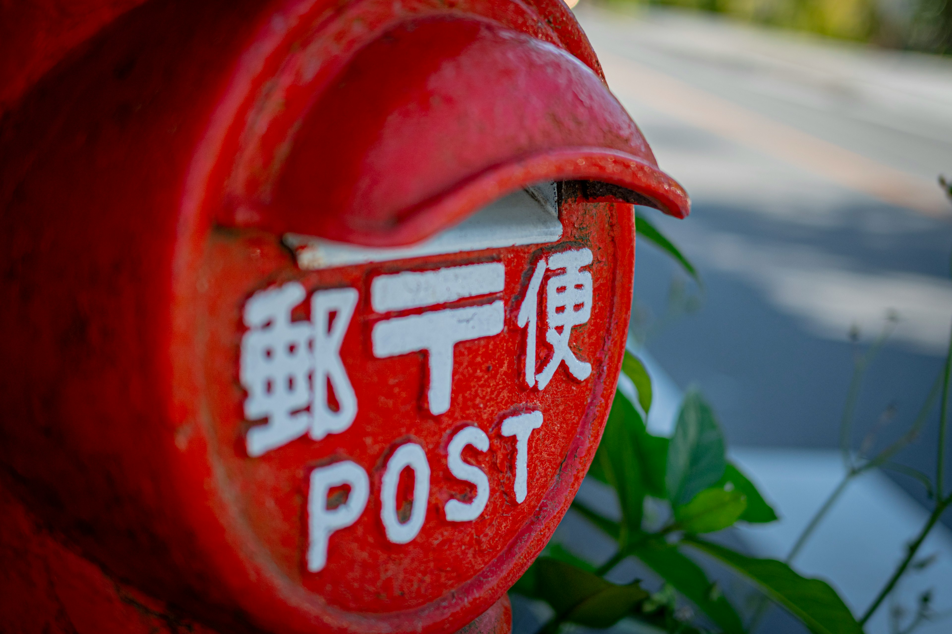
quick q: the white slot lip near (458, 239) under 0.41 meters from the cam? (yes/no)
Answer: no
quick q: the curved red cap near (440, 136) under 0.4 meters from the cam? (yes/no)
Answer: no
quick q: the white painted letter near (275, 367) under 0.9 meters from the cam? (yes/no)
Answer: yes
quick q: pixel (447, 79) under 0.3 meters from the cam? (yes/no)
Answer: no
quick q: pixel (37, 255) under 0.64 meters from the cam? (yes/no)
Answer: yes
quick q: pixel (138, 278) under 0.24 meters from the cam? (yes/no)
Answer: no
